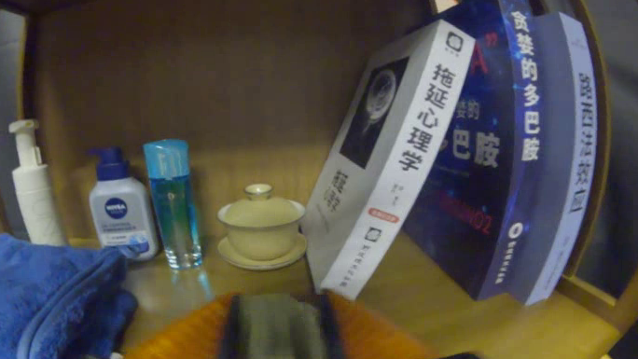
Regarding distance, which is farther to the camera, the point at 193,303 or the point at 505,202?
the point at 193,303

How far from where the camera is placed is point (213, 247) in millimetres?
318

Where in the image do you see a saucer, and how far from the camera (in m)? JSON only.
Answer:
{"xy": [254, 265], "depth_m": 0.263}

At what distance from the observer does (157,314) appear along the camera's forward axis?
0.194 meters

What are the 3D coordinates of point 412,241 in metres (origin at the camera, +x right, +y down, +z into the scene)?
(0.109, 0.080, 0.334)

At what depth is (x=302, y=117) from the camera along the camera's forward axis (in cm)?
34.6

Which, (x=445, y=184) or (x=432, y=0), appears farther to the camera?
(x=432, y=0)

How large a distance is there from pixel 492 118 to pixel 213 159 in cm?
28.4

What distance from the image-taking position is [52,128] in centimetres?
26.6

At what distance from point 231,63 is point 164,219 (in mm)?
206

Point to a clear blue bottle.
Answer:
[173, 203]

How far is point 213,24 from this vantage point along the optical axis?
0.957 ft

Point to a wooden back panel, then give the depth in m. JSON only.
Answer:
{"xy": [228, 75], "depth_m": 0.313}

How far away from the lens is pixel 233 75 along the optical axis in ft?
1.032

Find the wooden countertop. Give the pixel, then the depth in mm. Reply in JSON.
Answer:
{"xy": [490, 330], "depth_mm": 170}

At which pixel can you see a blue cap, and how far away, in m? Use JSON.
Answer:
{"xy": [110, 166], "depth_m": 0.244}

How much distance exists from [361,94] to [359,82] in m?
0.043

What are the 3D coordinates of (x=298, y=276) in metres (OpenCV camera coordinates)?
(-0.016, 0.101, 0.263)

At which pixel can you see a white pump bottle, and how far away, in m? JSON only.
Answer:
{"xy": [35, 186], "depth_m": 0.205}

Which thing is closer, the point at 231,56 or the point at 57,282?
the point at 57,282

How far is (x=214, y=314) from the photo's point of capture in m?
0.109

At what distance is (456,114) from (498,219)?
104 mm

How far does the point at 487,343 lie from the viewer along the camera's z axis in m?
0.157
